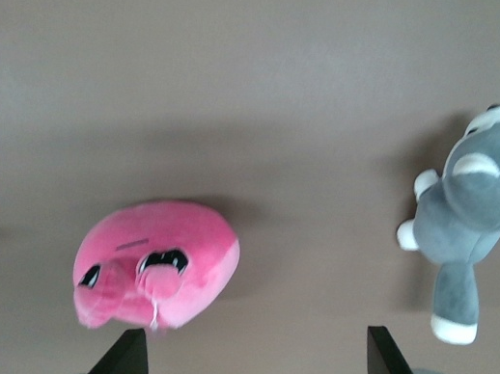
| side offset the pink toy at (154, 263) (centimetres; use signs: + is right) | -10.2 |
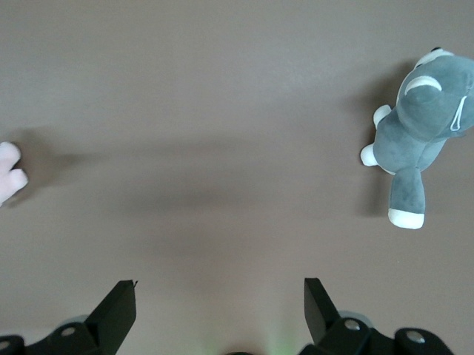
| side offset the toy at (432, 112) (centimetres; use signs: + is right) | +27.2 |
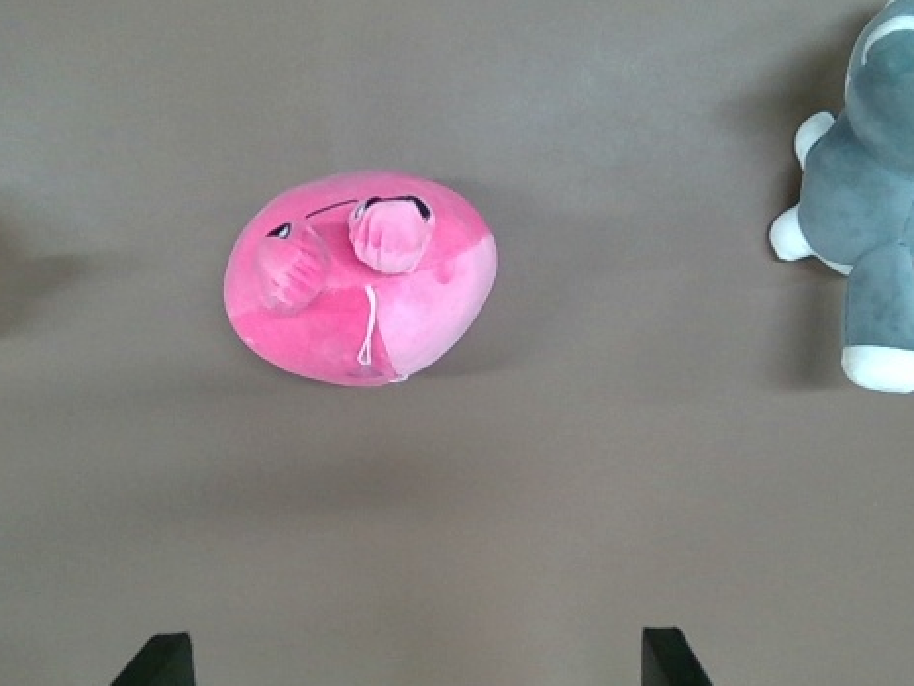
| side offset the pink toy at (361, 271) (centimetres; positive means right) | -5.1 |
